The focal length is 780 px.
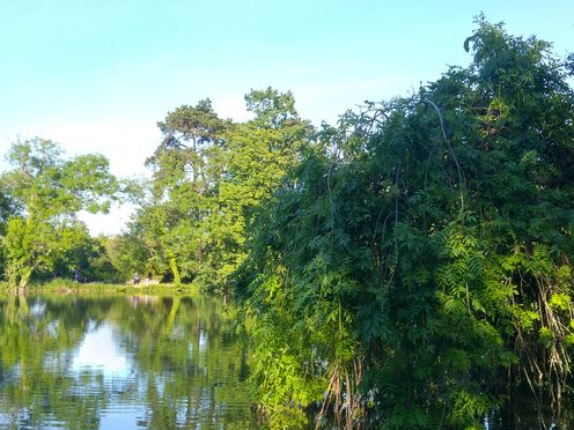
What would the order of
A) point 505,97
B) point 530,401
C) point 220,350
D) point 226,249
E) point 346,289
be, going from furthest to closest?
point 226,249 > point 220,350 > point 530,401 > point 505,97 > point 346,289

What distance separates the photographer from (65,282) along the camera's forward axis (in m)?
64.3

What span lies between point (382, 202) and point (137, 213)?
56.7 meters

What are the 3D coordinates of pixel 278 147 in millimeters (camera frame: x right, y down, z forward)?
(-508, -3910, 45021)

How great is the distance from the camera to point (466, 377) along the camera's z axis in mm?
11126

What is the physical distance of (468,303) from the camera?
10.5 meters

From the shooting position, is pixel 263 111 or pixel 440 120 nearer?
pixel 440 120

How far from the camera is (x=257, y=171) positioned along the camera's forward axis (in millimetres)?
43859

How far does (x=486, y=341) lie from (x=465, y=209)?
1.96 metres

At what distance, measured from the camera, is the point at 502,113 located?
43.3 ft

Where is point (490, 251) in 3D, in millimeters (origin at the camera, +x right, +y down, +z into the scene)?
(2978, 531, 11570)

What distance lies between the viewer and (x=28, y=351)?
21.9 m

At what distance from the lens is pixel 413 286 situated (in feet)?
35.6

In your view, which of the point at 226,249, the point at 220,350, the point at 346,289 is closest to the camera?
the point at 346,289

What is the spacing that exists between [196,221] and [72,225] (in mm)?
15359

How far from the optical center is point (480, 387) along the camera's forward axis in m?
12.0

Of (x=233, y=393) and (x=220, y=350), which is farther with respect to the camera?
(x=220, y=350)

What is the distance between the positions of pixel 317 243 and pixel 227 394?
21.6 ft

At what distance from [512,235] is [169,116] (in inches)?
2190

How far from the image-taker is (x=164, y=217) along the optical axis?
202 ft

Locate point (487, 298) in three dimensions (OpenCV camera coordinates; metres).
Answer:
(2.76, 1.15, 10.87)

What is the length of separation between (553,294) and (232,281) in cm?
536

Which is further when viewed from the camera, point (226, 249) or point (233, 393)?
point (226, 249)
